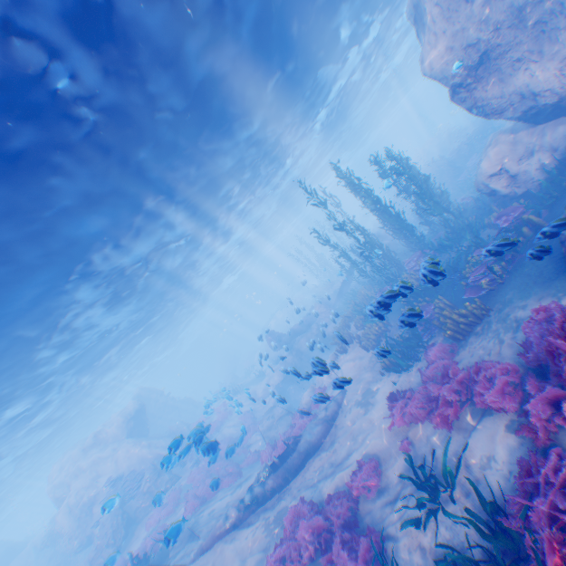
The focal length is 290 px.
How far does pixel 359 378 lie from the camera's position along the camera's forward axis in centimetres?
1361

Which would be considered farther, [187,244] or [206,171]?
[187,244]

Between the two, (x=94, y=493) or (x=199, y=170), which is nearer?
(x=199, y=170)

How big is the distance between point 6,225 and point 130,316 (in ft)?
51.3

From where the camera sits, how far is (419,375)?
10.1m

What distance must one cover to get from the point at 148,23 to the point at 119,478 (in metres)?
27.4

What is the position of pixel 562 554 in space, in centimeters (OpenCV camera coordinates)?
(385, 374, 400)

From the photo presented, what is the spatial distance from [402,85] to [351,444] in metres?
52.9

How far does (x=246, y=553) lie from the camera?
903 centimetres

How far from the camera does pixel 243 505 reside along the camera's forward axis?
35.3 feet

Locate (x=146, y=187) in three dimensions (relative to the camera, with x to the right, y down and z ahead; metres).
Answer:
(-5.90, -4.10, 12.47)

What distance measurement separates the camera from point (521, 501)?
4309mm

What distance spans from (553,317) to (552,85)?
9101 mm

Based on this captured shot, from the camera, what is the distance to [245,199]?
24544 millimetres

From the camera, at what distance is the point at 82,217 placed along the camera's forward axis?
10749 millimetres

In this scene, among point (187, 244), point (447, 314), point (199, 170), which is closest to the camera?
point (447, 314)

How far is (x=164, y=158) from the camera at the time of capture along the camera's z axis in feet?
39.3

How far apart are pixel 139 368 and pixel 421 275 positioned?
4438cm

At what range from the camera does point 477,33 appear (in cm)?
994

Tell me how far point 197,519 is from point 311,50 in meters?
23.3

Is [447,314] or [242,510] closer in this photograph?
[447,314]

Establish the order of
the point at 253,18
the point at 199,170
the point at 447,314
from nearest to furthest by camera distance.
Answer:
the point at 447,314, the point at 253,18, the point at 199,170

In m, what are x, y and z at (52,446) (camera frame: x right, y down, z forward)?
(-27.22, 19.20, 34.15)
